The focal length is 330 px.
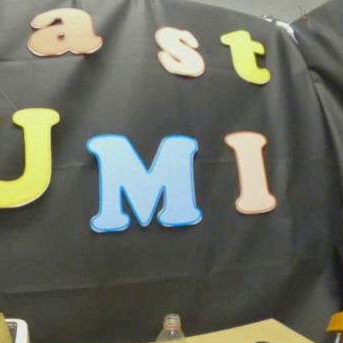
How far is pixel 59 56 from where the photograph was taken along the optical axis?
38.14 inches

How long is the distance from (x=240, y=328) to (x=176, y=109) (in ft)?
2.788

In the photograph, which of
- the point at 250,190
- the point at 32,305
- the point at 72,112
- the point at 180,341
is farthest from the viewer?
the point at 250,190

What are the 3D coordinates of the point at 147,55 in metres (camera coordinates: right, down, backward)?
(-0.054, -0.461, -1.068)

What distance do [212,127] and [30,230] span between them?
714 mm

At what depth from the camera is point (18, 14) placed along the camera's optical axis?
947 mm

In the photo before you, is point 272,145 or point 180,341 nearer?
point 180,341

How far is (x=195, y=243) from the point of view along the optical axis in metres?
1.019

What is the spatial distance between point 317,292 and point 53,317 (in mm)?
1001

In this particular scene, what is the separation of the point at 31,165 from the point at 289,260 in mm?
1027

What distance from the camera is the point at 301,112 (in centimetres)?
127.5

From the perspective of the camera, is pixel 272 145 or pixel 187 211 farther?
pixel 272 145

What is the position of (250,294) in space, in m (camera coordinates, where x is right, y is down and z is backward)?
(0.321, 0.480, -1.084)

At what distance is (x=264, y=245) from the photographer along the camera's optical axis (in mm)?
1134

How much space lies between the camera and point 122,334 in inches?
36.00

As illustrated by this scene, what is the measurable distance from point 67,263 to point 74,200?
21.9 centimetres

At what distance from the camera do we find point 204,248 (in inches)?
40.48

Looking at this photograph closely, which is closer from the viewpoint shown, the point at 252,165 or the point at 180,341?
the point at 180,341

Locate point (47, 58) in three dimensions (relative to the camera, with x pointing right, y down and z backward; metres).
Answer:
(-0.371, -0.441, -0.952)

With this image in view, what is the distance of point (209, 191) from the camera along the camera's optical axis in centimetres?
105.8

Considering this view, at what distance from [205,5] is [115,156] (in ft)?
2.899

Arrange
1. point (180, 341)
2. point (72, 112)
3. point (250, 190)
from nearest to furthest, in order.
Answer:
point (180, 341), point (72, 112), point (250, 190)

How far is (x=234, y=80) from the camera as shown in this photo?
1.185 m
